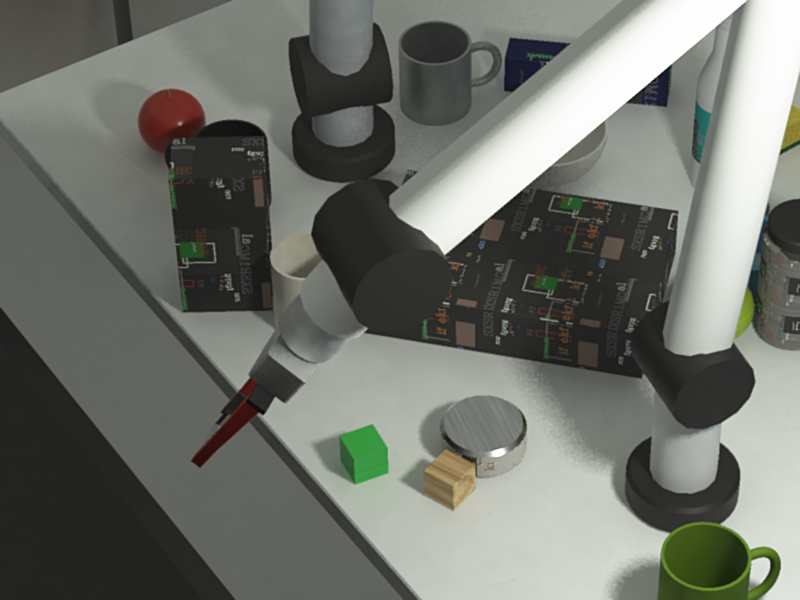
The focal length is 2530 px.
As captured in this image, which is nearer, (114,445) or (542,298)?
(542,298)

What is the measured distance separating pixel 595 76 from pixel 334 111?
82.0 cm

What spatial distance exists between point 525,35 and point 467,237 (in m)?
0.437

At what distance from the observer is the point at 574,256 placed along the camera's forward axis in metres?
2.601

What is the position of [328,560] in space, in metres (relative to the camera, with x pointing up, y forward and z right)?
(-0.371, 3.596, -0.102)

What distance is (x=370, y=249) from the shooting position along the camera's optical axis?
192.1 cm

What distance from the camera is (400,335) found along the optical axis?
260.1 centimetres

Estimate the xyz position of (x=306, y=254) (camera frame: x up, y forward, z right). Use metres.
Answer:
(0.047, 2.616, -0.097)

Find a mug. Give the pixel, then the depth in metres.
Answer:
(711, 565), 2.315 metres

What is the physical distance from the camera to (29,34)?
451.7cm

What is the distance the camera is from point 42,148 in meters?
2.844

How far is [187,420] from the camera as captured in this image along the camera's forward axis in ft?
12.485

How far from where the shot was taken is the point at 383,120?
110.70 inches

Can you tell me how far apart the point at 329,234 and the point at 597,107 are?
0.755ft

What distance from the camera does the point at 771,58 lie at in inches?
81.21

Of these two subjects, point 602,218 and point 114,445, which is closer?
point 602,218

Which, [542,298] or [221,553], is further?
[221,553]

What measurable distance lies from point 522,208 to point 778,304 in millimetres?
295
